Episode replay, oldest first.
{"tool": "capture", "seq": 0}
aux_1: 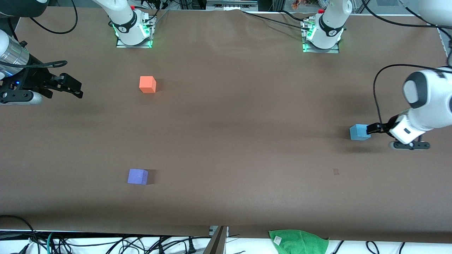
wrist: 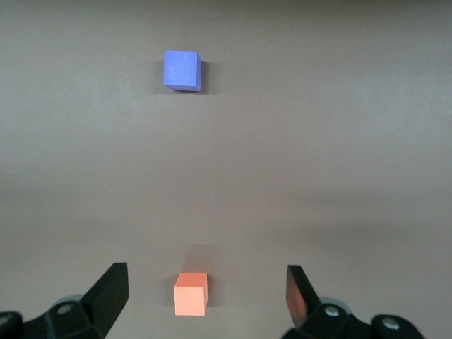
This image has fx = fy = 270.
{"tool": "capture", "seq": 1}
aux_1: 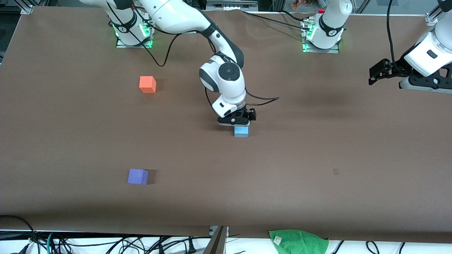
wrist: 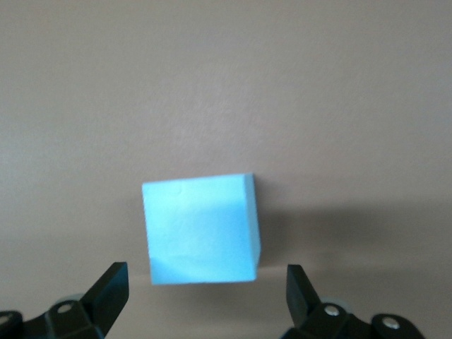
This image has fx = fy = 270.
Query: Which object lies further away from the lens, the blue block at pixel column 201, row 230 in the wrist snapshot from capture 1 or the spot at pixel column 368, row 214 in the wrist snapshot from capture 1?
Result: The spot at pixel column 368, row 214 in the wrist snapshot from capture 1 is deeper.
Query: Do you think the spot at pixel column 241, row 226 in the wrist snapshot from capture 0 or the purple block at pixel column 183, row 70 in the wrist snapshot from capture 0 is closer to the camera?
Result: The purple block at pixel column 183, row 70 in the wrist snapshot from capture 0.
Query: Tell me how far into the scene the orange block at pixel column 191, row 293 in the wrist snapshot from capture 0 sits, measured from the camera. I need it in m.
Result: Approximately 0.545 meters.
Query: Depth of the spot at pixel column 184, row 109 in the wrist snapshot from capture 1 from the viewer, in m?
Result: Around 0.215 meters.
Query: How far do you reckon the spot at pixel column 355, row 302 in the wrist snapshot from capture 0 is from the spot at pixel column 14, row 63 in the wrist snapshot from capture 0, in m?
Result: Approximately 0.876 meters.
